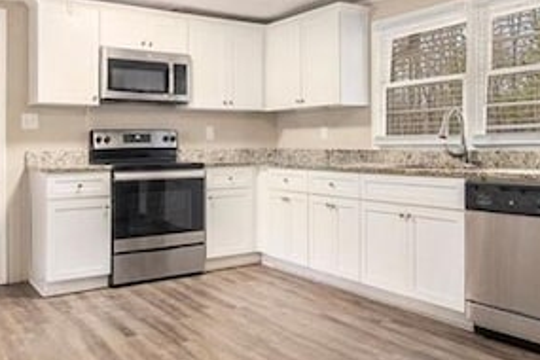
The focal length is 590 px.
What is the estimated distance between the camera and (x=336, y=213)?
438 centimetres

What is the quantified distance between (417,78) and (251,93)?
67.1 inches

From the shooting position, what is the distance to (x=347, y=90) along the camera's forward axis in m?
4.71

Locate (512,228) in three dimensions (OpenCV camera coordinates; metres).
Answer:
(1.30, 0.26, 3.08)

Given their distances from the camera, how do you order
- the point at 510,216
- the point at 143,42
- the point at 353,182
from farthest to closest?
the point at 143,42
the point at 353,182
the point at 510,216

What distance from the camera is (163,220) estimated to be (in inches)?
188

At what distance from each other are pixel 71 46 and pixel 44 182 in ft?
3.59

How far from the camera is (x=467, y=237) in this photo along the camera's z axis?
131 inches

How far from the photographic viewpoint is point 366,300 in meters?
4.11

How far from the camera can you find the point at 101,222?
14.9 feet

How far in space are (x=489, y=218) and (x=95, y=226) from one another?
283 centimetres

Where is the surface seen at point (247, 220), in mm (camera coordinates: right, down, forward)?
(-188, 360, 5284)

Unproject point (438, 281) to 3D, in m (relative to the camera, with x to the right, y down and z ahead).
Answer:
(1.03, 0.62, 3.54)

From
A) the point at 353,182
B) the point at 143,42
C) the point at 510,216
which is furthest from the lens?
the point at 143,42

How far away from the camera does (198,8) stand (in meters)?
5.30

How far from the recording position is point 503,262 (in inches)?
123

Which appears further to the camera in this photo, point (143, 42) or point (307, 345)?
point (143, 42)

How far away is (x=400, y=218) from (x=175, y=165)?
1918 mm

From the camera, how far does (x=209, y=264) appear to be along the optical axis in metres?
5.12

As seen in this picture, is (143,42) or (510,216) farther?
(143,42)

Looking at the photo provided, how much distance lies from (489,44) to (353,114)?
1.39m

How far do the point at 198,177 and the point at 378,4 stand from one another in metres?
2.04

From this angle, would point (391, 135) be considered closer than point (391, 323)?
No
